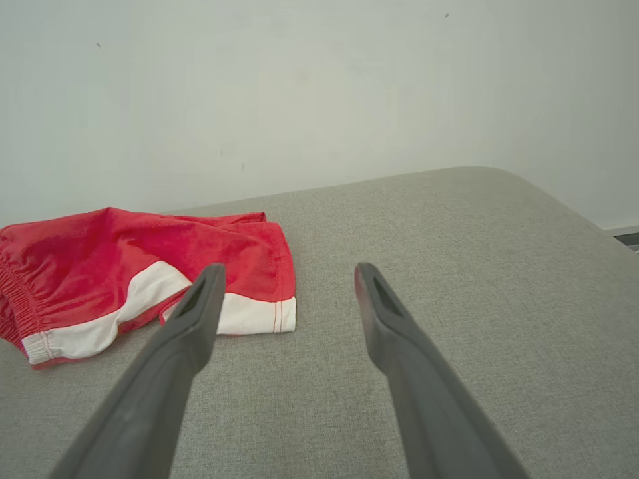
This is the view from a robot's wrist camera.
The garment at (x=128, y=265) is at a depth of 273 millimetres.
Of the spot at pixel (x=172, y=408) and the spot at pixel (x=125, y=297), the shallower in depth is the spot at pixel (x=172, y=408).
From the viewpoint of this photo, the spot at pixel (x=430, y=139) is 617 millimetres away.
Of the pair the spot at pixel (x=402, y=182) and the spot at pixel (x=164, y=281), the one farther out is the spot at pixel (x=402, y=182).
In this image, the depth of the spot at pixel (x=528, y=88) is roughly 583 millimetres.
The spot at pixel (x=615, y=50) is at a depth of 559 millimetres.
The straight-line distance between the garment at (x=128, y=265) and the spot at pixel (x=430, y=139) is 548 millimetres.
